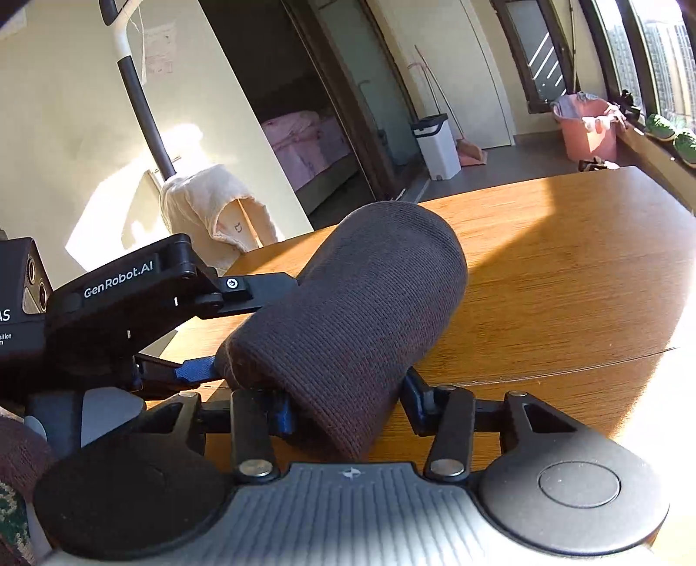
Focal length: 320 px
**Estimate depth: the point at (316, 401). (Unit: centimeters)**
11.0 centimeters

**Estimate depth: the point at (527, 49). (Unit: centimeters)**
154.2 centimeters

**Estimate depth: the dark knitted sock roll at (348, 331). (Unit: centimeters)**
12.5 centimeters

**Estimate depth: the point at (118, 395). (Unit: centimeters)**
13.3 centimeters

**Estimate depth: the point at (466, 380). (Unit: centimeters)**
17.7 centimeters

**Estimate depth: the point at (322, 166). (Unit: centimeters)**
220.3 centimeters

